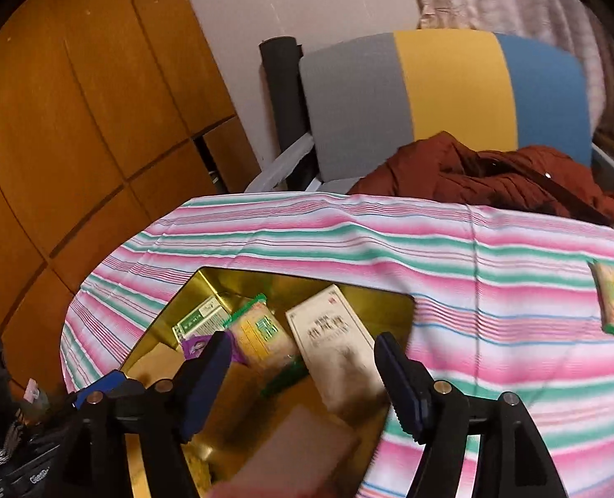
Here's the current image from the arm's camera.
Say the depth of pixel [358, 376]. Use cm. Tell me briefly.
Somewhere near 14.8 cm.
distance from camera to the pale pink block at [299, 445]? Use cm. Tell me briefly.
14.2 cm from the camera.
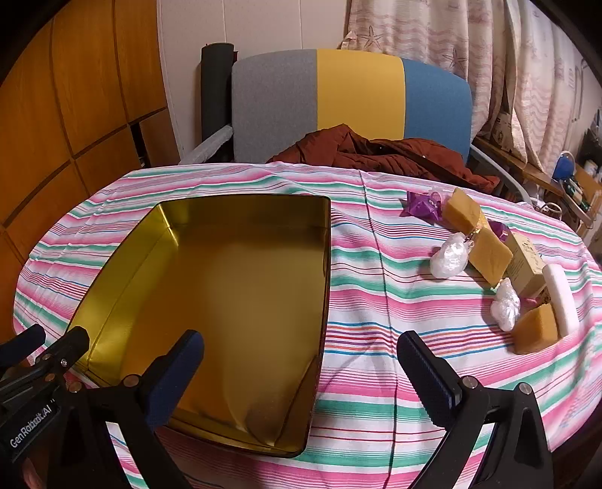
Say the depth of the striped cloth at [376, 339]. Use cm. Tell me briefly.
Somewhere near 19.9 cm.
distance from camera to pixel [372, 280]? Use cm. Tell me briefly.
24.7 cm from the camera.
